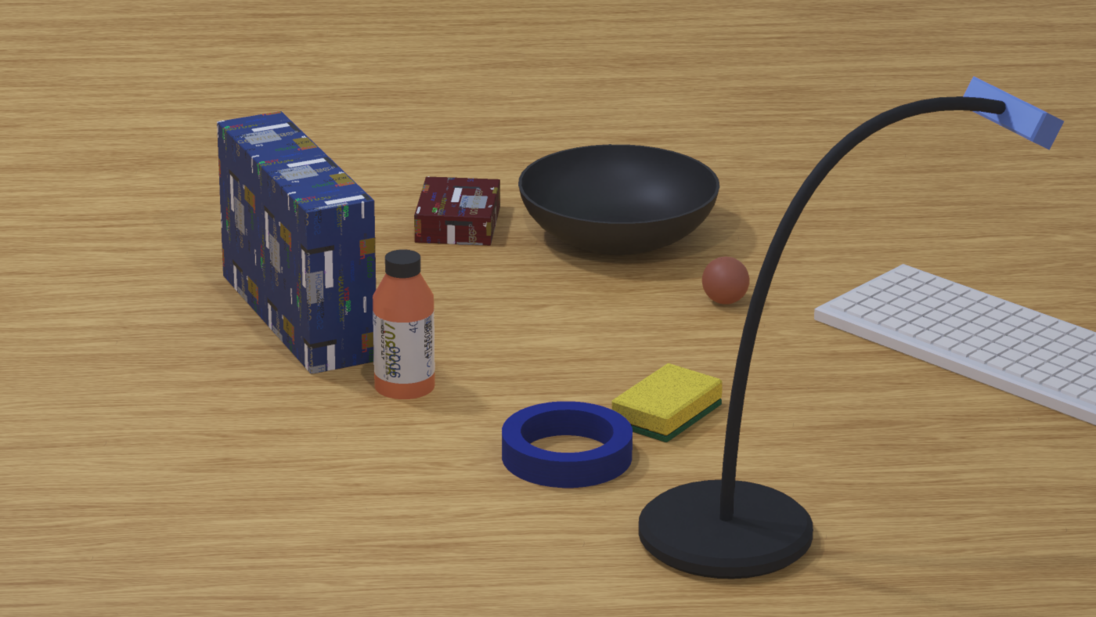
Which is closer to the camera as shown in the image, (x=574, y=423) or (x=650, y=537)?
(x=650, y=537)

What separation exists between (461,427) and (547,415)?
77 mm

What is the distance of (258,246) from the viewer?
290.0 cm

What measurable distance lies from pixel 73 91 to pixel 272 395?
2.440 feet

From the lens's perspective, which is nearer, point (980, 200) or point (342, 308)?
point (342, 308)

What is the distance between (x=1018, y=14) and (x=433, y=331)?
1115 millimetres

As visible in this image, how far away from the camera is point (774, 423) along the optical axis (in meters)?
2.753

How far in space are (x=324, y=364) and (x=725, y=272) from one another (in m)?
0.375

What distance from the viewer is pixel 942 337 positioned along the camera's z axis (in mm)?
2865

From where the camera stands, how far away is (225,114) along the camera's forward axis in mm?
3368

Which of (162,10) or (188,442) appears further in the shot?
(162,10)

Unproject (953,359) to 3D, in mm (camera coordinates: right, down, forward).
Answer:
(350, 44, 2836)

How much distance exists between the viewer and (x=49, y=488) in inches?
104.15

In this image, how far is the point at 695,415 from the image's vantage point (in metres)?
2.751

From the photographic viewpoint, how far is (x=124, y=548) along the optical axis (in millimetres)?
2558

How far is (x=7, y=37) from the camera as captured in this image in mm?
3564

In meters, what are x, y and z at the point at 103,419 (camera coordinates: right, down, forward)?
(-0.372, 0.093, 2.755)
